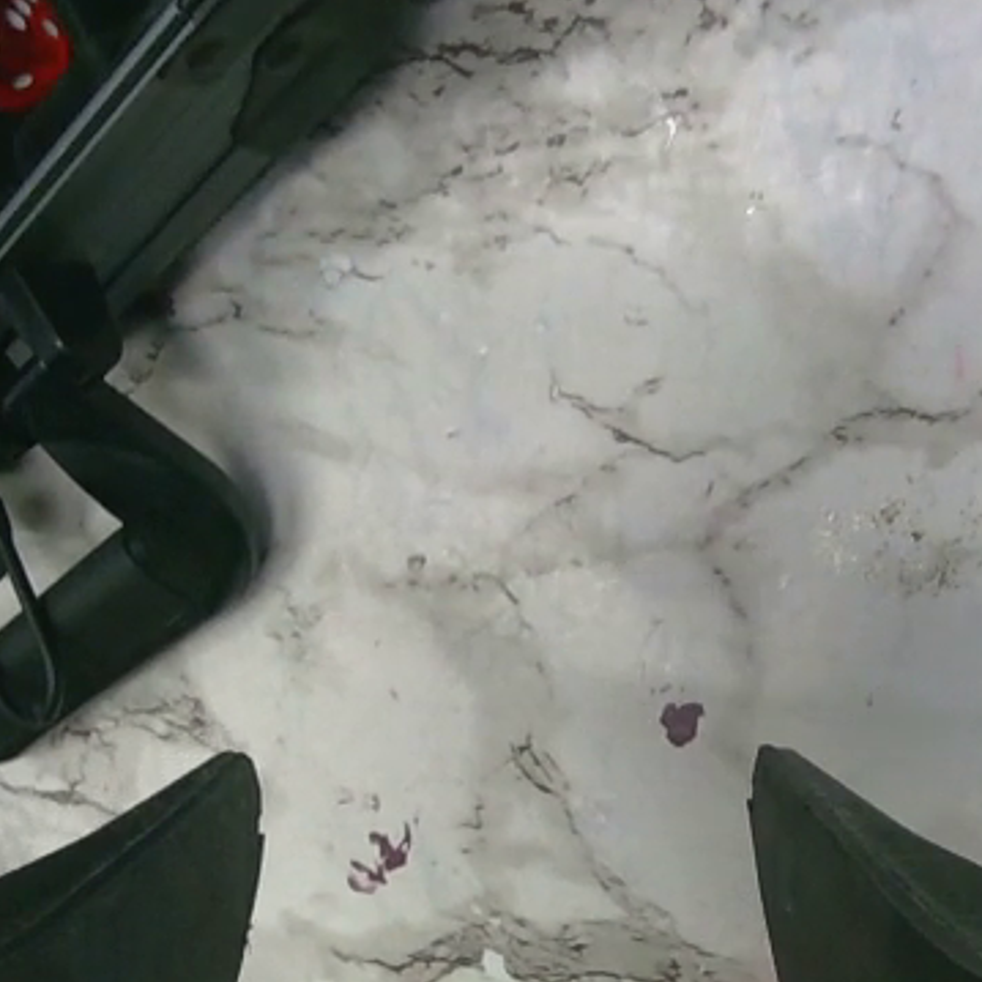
Left or right: which way must the jaws travel to line up with the red die seen at x=1, y=45?
left
Ignoring left-right and up-down, how far ahead of the fingers along the tool axis is the red die seen at x=1, y=45 (inches)?
4.8 inches
